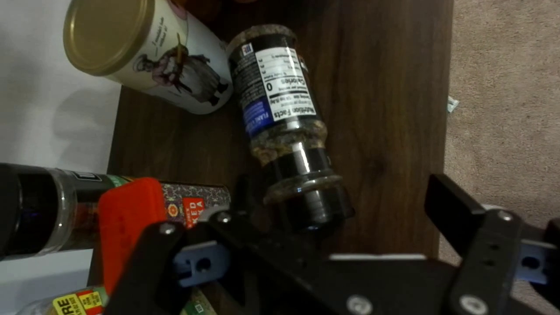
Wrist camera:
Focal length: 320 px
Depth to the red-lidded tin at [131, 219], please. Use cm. Roughly 18.5 centimeters.
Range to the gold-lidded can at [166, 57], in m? 0.196 meters.
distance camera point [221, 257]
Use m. Depth: 0.113 meters.
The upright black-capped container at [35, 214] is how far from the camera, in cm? It's 17.8 centimeters away.
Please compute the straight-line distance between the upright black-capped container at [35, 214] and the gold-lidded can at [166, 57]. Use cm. About 11.5 centimeters apart.
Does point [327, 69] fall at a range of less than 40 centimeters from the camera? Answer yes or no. Yes
